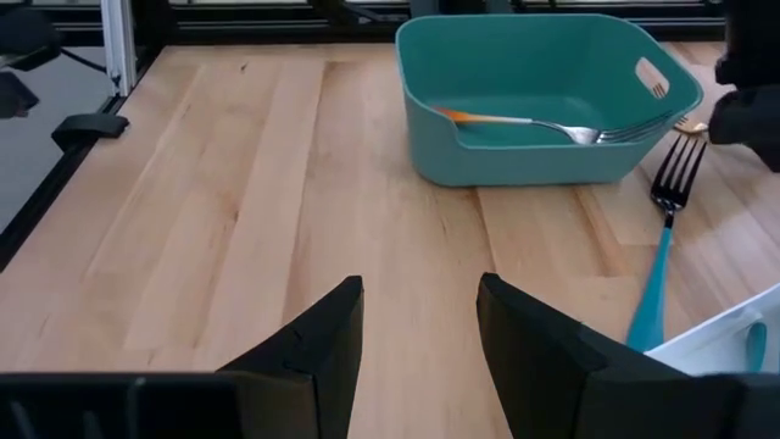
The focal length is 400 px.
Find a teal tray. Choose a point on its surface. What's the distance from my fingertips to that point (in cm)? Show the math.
Where the fingertips would meet: pixel (426, 289), depth ~ 10.9 cm
Teal tray: pixel (535, 154), depth ~ 27.1 cm
Forward = object depth - fingertip depth = 27.1 - 10.9 = 16.2 cm
Right of the fingertips ~ 9.1 cm
Down from the fingertips ~ -6.5 cm
Distance = sqrt(forward**2 + right**2 + down**2) = sqrt(16.2**2 + 9.1**2 + (-6.5)**2) = 19.7 cm
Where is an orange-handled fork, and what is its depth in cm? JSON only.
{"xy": [535, 122], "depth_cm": 35.1}
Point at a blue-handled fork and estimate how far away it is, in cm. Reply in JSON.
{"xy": [659, 255], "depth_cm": 26.9}
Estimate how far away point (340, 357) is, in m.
0.074
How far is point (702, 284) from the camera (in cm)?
25.8
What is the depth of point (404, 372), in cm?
22.0
